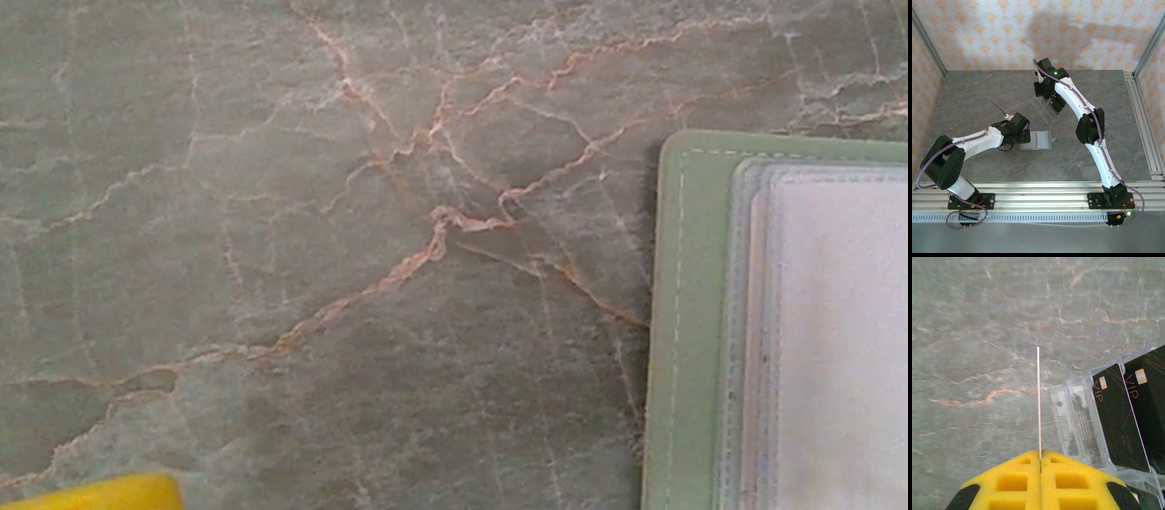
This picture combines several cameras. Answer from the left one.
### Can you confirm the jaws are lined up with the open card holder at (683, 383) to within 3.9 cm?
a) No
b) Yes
b) Yes

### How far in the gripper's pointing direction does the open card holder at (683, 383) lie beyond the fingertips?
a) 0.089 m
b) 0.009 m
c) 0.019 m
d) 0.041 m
d) 0.041 m

